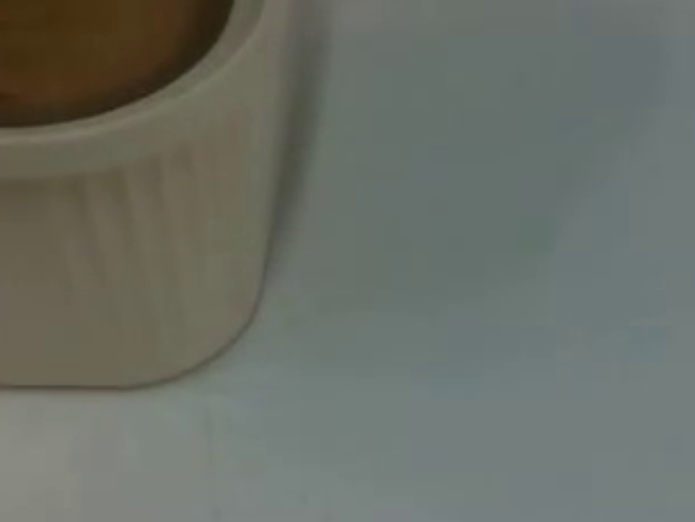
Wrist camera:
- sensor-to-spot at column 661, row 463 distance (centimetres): 47.5
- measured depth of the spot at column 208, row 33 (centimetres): 44.1
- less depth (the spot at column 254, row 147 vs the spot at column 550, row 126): spot at column 254, row 147
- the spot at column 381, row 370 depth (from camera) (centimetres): 51.5
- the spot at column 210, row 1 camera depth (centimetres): 45.0
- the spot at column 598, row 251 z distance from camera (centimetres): 55.3
